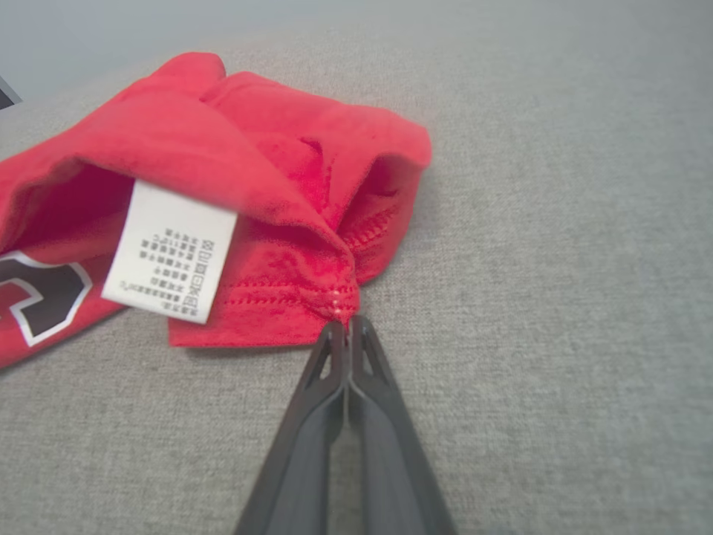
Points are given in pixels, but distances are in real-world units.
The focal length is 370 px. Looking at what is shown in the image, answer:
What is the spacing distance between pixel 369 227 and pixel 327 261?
0.02 meters

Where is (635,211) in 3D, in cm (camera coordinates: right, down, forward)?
(8.1, -1.6, 11.1)

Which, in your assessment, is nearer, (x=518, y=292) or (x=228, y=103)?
(x=518, y=292)

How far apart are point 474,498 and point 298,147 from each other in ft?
0.36

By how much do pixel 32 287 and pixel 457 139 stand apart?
0.16 m

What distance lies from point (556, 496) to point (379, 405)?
44mm

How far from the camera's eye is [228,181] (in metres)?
0.10

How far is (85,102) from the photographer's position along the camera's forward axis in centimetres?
27.5

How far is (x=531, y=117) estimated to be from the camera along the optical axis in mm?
145

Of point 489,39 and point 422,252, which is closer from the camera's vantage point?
point 422,252

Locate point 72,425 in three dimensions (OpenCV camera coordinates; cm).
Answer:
(-9.0, 5.0, 10.7)

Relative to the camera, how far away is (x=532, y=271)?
0.10 m

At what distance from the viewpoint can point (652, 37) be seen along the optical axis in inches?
6.55

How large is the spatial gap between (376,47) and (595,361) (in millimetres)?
197

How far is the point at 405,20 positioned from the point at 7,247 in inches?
9.16

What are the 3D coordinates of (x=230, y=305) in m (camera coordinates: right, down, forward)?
(-0.037, 0.011, 0.104)

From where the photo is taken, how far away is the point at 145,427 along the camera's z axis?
3.99 inches

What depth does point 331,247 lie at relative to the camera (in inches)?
4.07

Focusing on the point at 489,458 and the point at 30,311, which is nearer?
the point at 489,458

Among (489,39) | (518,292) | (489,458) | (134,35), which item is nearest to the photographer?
(489,458)

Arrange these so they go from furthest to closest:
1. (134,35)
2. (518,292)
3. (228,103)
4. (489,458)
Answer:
(134,35) → (228,103) → (518,292) → (489,458)

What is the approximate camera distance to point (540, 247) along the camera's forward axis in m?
0.11

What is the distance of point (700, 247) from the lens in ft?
0.33
